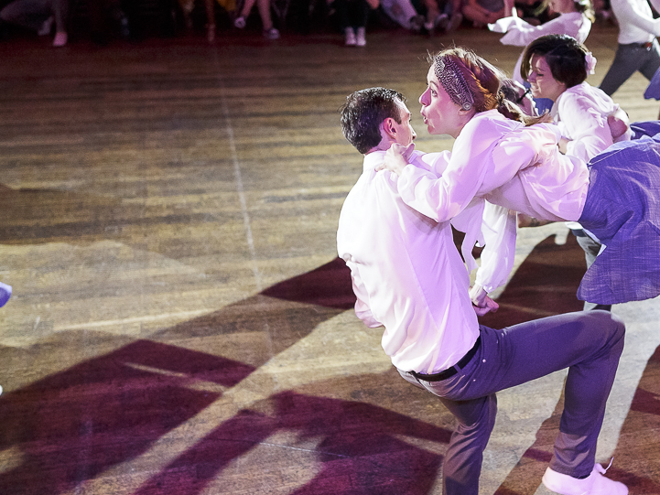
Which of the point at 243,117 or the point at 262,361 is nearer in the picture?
the point at 262,361

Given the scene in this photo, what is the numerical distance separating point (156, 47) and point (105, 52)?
0.40 meters

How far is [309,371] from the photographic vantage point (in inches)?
124

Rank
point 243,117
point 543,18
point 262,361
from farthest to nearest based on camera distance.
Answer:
point 543,18
point 243,117
point 262,361

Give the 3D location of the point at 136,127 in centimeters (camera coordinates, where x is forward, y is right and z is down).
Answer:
(534, -116, -74)

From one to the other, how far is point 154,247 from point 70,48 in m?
3.55

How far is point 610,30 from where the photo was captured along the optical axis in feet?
25.5

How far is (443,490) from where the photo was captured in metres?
2.36

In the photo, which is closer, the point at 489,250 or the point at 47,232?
the point at 489,250

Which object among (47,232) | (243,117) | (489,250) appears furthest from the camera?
(243,117)

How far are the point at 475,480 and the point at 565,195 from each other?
788 mm

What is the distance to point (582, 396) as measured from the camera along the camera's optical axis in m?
2.34

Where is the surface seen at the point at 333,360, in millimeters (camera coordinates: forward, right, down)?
(3202, 22, 417)

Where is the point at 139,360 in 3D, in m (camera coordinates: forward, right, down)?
(3.24, -0.68, 0.41)

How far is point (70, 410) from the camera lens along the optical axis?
300 cm

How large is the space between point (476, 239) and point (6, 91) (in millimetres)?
4051

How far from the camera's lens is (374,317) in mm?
2221

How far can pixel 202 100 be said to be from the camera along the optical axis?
582cm

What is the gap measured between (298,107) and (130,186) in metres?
1.50

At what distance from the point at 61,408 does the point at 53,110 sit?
3073 millimetres

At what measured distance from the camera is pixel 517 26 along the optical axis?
426 centimetres

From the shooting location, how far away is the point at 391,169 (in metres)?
2.00

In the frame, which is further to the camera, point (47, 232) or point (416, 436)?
point (47, 232)
